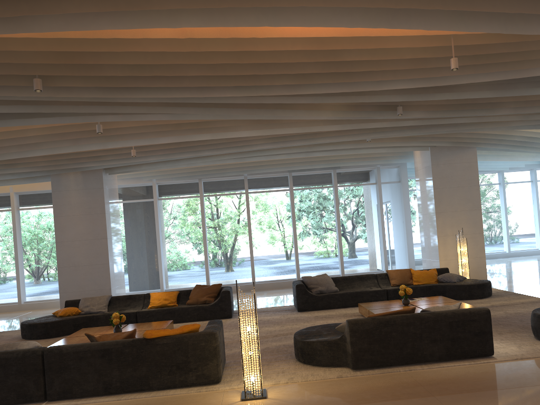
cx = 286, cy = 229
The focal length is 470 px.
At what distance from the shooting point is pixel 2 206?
13967mm

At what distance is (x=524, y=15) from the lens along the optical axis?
16.0 feet

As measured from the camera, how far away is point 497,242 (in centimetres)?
1901

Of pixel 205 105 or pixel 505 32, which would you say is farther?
pixel 205 105

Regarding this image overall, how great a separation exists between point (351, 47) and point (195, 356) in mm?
4115

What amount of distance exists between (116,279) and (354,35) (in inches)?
355

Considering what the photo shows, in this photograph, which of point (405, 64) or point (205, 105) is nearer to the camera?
point (405, 64)

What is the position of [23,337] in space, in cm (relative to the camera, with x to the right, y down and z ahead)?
(-498, 205, 888)

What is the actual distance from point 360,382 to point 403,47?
4.16 meters

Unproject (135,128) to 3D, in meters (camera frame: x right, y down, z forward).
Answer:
(-2.73, -1.82, 8.46)

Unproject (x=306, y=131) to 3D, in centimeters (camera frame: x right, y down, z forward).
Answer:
(37, -185, 877)

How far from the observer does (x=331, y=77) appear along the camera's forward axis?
624cm

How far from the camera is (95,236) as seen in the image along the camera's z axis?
1154 cm

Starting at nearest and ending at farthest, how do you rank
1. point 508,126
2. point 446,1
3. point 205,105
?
point 446,1, point 205,105, point 508,126

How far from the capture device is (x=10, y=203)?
45.2 feet

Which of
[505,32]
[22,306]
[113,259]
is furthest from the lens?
[22,306]

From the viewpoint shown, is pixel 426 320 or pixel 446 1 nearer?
pixel 446 1

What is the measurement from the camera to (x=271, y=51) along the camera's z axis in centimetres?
579

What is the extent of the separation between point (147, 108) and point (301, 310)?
4972 mm

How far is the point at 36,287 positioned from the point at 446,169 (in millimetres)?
12235

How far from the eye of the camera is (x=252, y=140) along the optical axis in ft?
32.5

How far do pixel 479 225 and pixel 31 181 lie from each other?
11.7m

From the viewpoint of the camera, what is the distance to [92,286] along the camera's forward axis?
11.5 metres
